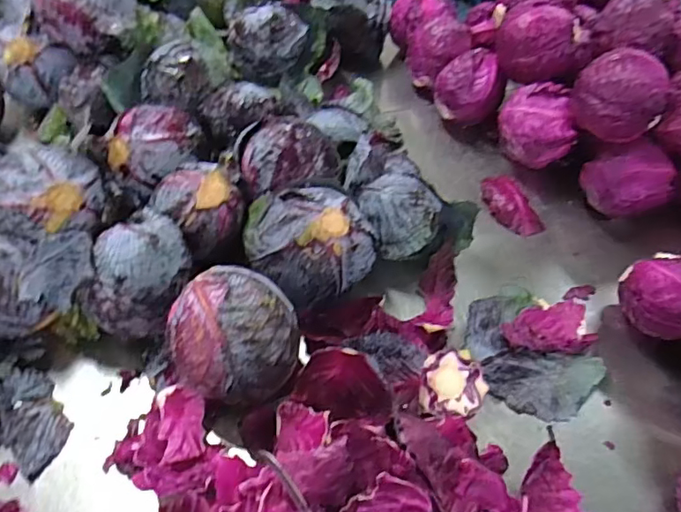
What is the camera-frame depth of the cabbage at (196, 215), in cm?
62.4
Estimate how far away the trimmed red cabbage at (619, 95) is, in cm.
65.0
